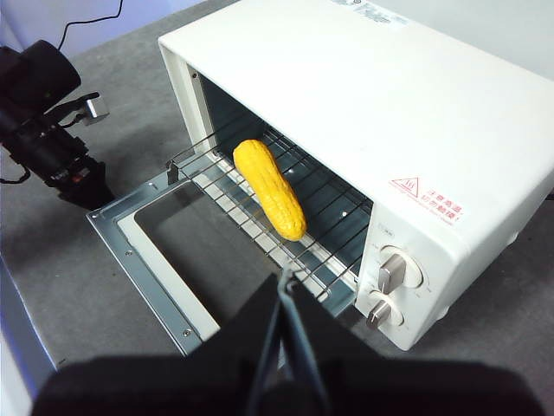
distance from camera to the oven seen at (364, 96), in mm?
331 millimeters
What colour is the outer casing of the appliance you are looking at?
white
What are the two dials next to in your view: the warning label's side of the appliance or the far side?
the warning label's side
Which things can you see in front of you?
a toaster oven, toy corn, a wire rack, two knobs, black equipment with a cable
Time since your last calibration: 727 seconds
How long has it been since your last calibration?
727 seconds
